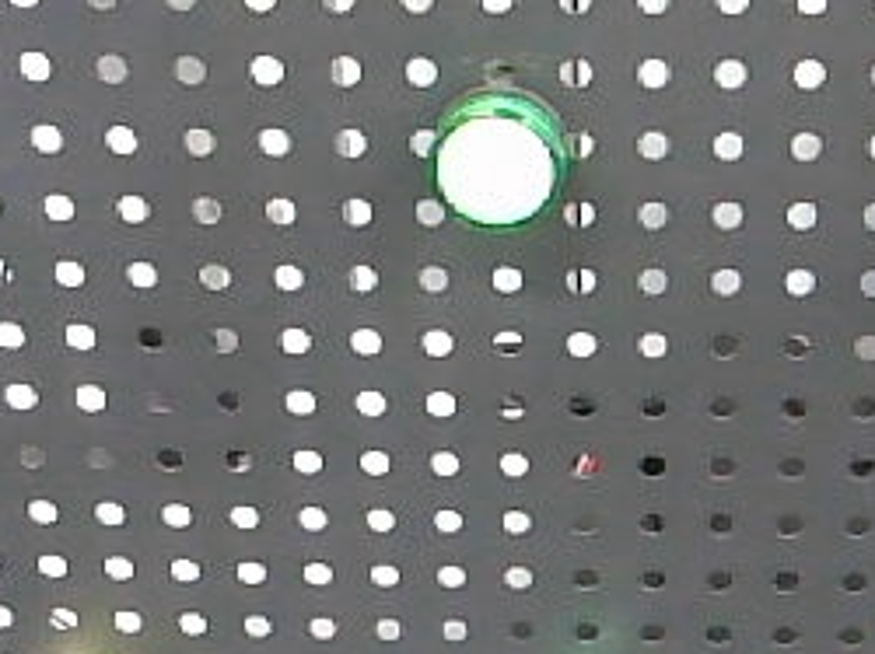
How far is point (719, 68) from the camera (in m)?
0.349
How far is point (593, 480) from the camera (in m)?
0.394
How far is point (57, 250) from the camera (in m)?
0.371
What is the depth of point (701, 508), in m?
0.396
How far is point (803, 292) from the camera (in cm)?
37.1
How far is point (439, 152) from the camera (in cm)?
34.7
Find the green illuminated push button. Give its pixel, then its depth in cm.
(498, 159), 34.6 cm
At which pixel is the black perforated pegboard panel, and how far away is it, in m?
(418, 302), 0.374 m
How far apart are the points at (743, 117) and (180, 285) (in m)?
0.127
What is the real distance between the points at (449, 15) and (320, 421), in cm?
10.1
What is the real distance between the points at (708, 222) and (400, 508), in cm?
10.1
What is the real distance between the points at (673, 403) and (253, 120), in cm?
11.0
